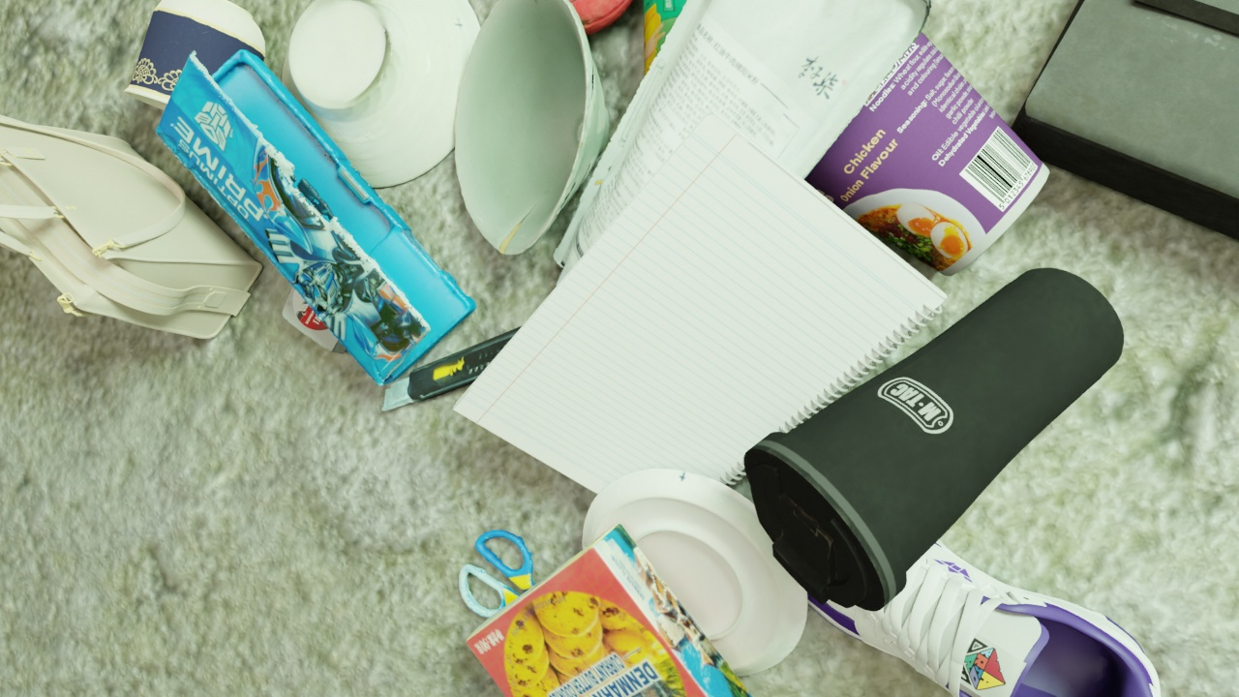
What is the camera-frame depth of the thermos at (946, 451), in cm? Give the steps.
Edge pixels: (781, 565), (1073, 274)
Actual size across the line of sight: about 23.0 cm
Size in pixels = sqrt((1073 - 781)^2 + (565 - 274)^2) = 412 px
Focal length: about 890 px
Depth = focal length * actual size / size in pixels = 890 * 23.0 / 412 = 49.7 cm
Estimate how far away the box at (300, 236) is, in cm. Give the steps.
Edge pixels: (184, 68), (431, 348)
Actual size across the line of sight: about 26.0 cm
Size in pixels = sqrt((431 - 184)^2 + (348 - 68)^2) = 373 px
Depth = focal length * actual size / size in pixels = 890 * 26.0 / 373 = 62.0 cm
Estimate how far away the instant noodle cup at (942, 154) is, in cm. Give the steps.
Edge pixels: (863, 106), (1010, 227)
Actual size across the line of sight: about 11.3 cm
Size in pixels = sqrt((1010 - 863)^2 + (227 - 106)^2) = 190 px
Depth = focal length * actual size / size in pixels = 890 * 11.3 / 190 = 52.9 cm
